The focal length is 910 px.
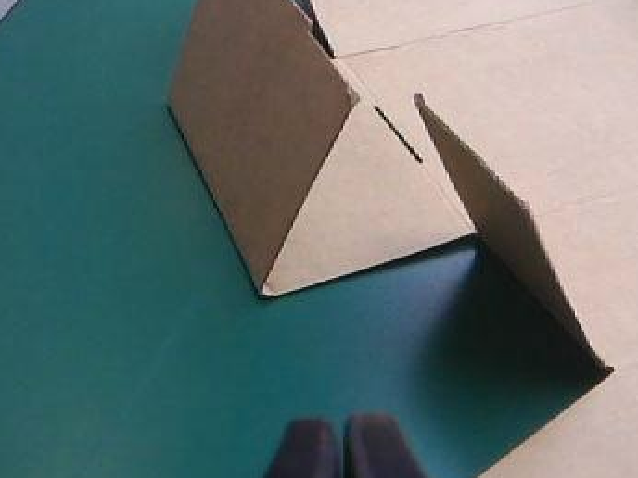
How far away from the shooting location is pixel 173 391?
14.16 inches

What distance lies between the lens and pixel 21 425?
1.151 ft

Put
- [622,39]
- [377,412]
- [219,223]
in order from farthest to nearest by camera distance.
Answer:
[622,39]
[219,223]
[377,412]

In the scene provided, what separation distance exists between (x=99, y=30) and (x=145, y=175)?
0.561 ft

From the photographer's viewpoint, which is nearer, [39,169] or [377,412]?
[377,412]

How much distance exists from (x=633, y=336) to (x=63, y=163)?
29.5 centimetres

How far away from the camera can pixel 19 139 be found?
1.650 feet

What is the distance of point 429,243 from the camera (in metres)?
0.42

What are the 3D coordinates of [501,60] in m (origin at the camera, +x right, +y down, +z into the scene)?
(0.109, -0.107, 0.548)

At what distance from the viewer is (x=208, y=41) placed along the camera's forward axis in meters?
0.48

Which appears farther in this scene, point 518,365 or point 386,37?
point 386,37

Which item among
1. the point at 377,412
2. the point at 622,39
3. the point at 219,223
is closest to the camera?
the point at 377,412

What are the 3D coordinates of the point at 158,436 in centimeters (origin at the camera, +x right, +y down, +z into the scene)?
(-6.0, 7.4, 34.3)

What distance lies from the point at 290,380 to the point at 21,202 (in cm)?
18.4

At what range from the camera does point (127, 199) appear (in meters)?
0.46

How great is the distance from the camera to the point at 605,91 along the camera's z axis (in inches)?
20.32

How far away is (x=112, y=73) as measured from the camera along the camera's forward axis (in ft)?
1.82

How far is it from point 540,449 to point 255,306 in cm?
13.4

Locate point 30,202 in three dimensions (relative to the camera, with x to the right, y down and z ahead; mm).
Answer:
(-143, -18, 459)

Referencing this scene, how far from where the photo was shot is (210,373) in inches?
14.42

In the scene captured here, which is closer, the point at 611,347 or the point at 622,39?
the point at 611,347

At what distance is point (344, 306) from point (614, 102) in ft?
0.71

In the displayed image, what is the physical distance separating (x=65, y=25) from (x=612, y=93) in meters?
0.35
